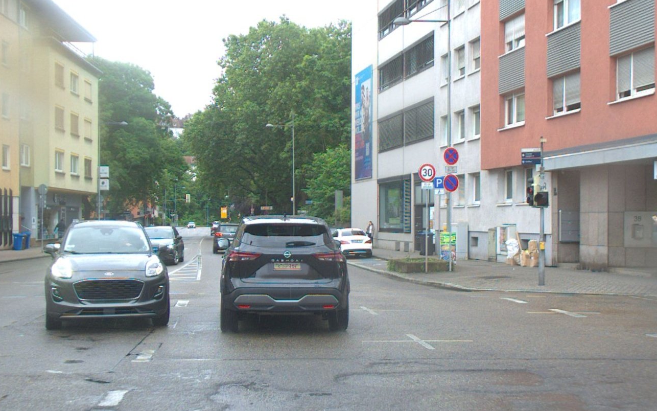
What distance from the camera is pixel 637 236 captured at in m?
25.8

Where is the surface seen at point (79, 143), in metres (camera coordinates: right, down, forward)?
(-18.48, -4.35, 61.17)

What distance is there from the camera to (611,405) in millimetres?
7038

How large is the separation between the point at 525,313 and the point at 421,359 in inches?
217

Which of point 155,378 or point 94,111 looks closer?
point 155,378

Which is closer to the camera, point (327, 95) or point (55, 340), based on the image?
point (55, 340)

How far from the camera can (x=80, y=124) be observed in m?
61.4

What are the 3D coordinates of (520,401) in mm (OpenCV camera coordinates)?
(1672, 1627, 7174)

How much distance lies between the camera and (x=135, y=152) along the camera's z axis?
7770 centimetres

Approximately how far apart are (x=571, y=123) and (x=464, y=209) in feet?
33.9

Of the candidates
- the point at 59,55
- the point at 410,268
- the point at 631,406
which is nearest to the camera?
the point at 631,406

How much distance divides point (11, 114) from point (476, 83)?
29105 millimetres

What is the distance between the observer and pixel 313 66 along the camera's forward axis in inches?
2989

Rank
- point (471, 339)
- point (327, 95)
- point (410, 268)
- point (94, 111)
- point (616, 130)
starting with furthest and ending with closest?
1. point (327, 95)
2. point (94, 111)
3. point (410, 268)
4. point (616, 130)
5. point (471, 339)

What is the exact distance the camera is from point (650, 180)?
25840 mm

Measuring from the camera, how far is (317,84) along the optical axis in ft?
249

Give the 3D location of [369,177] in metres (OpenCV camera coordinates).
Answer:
(2.58, -1.68, 52.90)

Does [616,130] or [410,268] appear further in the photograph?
[410,268]

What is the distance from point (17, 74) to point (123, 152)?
2796 centimetres

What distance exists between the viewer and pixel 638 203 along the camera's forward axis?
25822 millimetres

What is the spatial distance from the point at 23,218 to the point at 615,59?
133ft

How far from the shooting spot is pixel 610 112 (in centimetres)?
2507

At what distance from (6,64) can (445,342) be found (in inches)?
1790
